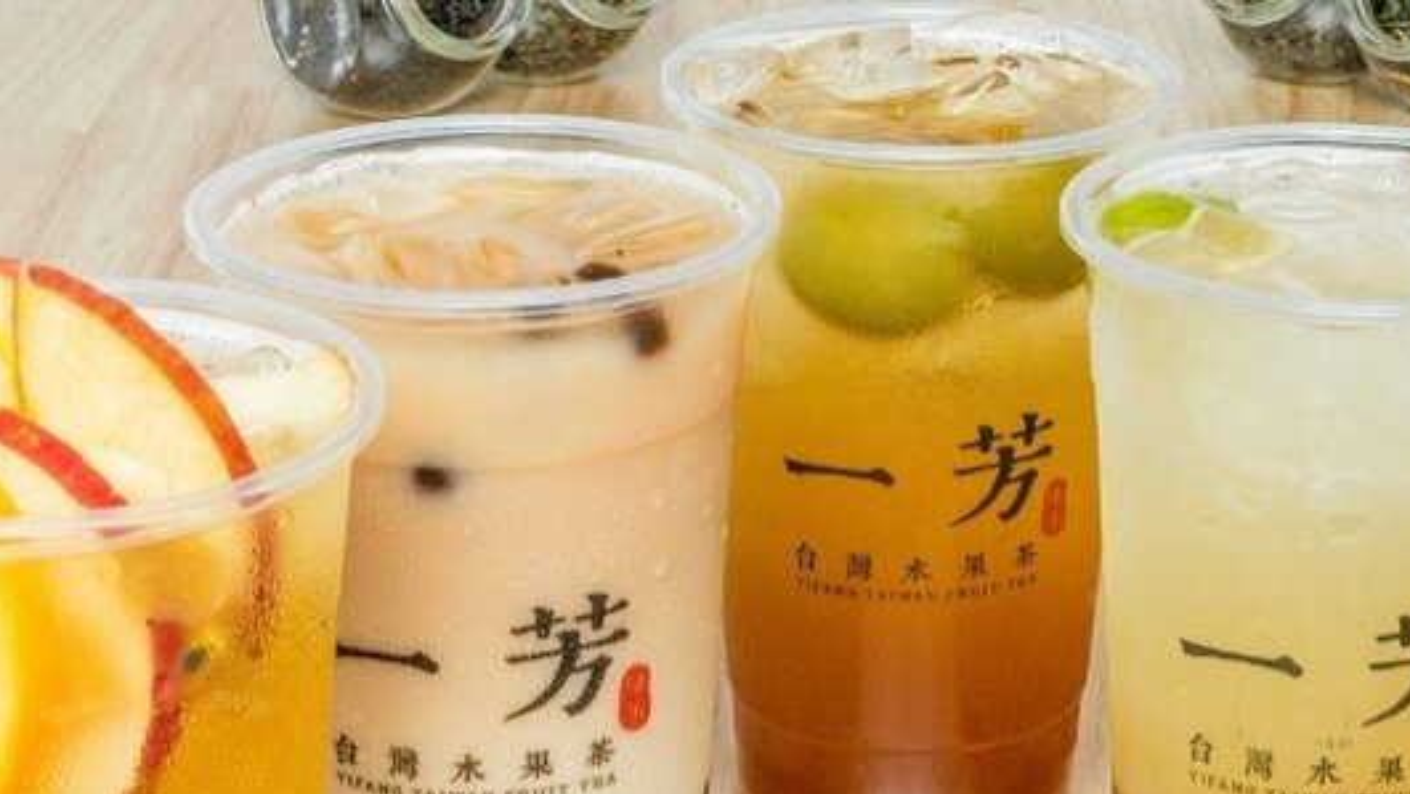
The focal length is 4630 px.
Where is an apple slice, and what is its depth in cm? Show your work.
Pixel: (147, 442)
Edge pixels: (33, 261), (266, 638)
Apparent size = sqrt((266 - 33)^2 + (638 - 261)^2) = 443 px
Actual size: about 6.2 cm
Depth = focal length * actual size / apparent size = 4630 * 6.2 / 443 = 64.8 cm
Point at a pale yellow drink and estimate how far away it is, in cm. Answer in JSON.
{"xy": [1315, 590], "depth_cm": 73.0}
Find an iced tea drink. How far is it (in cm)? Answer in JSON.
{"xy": [516, 588], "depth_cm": 72.8}
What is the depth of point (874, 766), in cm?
84.3
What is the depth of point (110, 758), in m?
0.638
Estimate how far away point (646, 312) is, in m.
0.715
